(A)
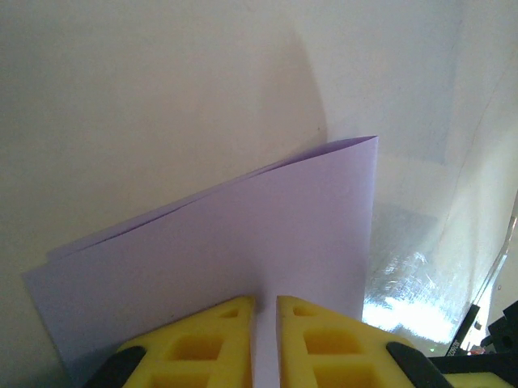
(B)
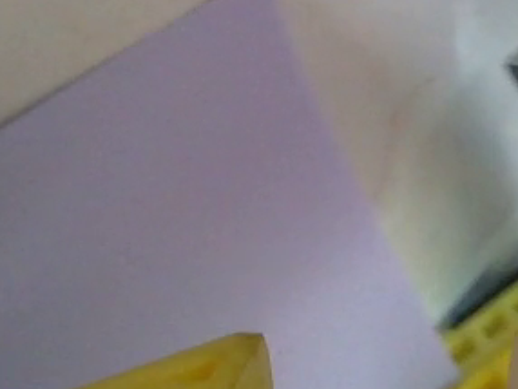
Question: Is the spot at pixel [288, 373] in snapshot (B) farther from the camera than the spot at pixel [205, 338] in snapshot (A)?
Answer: yes

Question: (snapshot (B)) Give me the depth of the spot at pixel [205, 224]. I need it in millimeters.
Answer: 150 millimeters

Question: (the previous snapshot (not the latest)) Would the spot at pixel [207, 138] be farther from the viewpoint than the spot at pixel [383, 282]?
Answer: no

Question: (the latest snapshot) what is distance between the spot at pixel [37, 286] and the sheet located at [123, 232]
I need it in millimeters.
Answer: 17 millimeters

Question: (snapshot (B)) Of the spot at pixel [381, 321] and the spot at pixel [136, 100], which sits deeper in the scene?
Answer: the spot at pixel [381, 321]

